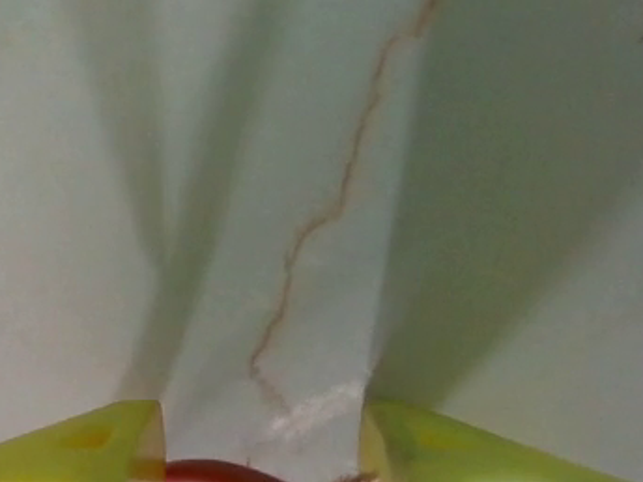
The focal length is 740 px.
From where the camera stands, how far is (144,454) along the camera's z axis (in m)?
0.083

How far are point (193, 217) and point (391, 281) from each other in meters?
0.024

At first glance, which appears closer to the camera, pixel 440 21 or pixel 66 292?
pixel 440 21

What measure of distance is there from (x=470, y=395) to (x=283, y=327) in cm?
2.4

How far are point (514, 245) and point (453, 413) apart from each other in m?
0.025

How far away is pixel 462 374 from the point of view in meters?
0.090

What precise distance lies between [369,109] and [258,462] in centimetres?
5.4

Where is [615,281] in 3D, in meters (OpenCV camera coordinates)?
(0.030, 0.004, 0.080)

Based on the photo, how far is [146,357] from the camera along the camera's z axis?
0.097m

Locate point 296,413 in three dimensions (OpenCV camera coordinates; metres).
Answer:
(-0.003, 0.022, 0.097)

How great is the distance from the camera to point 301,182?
0.080 metres

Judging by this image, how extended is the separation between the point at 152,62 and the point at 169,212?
0.018m

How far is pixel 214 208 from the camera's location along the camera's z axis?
0.084 metres

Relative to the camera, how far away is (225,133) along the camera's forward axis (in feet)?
0.258

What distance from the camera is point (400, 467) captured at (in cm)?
7.6

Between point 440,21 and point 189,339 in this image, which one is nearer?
point 440,21

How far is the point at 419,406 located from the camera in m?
0.092

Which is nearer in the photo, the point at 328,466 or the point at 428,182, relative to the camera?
the point at 428,182

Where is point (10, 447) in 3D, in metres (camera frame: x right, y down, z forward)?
(-0.033, 0.022, 0.077)

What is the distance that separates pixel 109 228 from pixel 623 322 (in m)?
0.059

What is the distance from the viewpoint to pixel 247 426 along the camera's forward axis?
10.0cm
